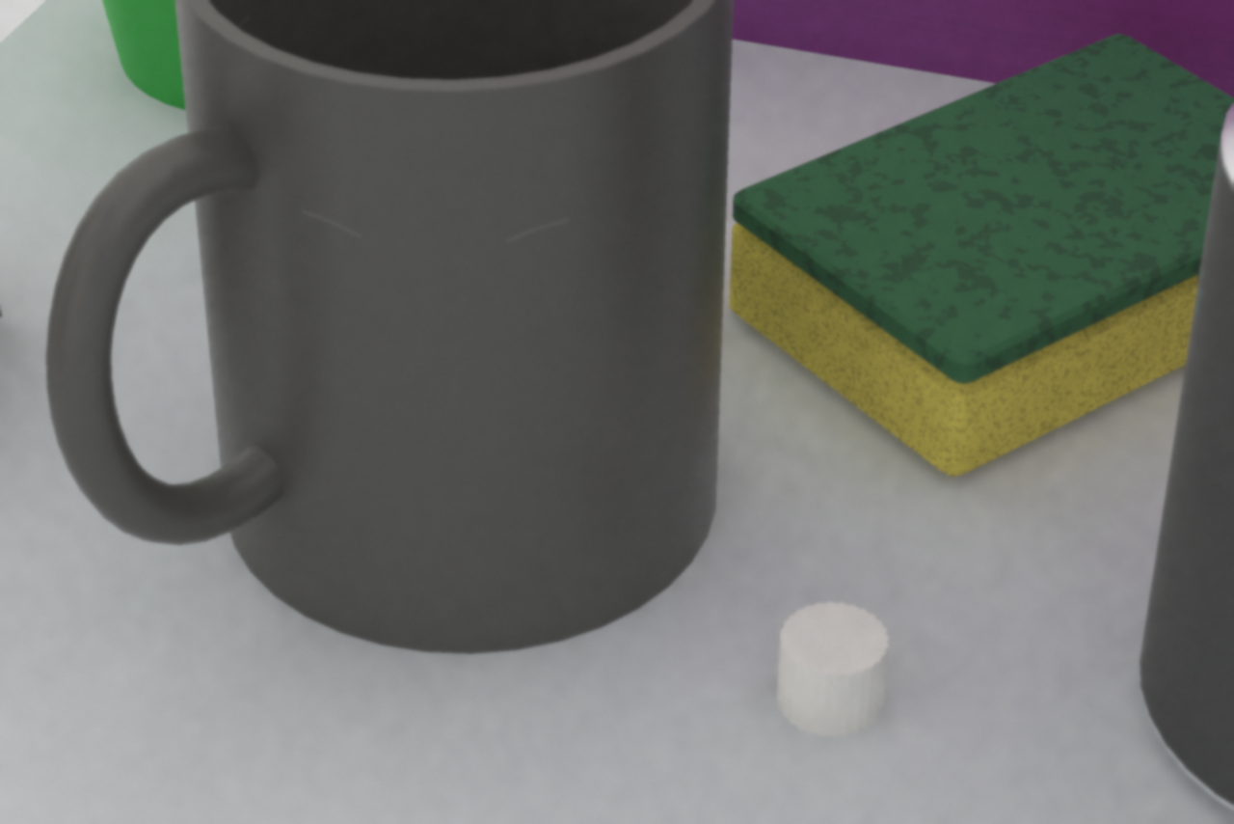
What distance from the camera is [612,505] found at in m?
0.481

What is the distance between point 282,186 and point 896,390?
0.135 m

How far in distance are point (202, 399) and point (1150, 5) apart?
215 mm

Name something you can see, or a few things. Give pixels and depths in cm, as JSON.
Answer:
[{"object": "sponge", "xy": [994, 252], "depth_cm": 53.5}]

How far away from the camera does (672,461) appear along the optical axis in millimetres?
487

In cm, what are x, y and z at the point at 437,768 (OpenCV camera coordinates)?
(-2.9, 5.7, 46.9)

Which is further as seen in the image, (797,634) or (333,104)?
(797,634)

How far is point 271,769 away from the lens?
0.468 m

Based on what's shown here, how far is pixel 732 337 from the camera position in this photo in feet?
1.839

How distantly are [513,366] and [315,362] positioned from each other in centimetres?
3.1

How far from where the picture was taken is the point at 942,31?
0.630 m

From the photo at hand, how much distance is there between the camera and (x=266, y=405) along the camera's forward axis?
1.556 ft

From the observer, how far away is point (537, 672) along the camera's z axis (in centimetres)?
48.6

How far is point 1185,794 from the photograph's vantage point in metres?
0.465

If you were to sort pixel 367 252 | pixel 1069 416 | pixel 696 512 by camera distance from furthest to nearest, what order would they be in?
pixel 1069 416, pixel 696 512, pixel 367 252

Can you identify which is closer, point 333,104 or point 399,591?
point 333,104

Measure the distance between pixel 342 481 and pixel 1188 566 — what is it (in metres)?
0.134

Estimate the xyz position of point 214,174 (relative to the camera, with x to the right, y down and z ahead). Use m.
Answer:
(-0.060, -0.035, 0.439)
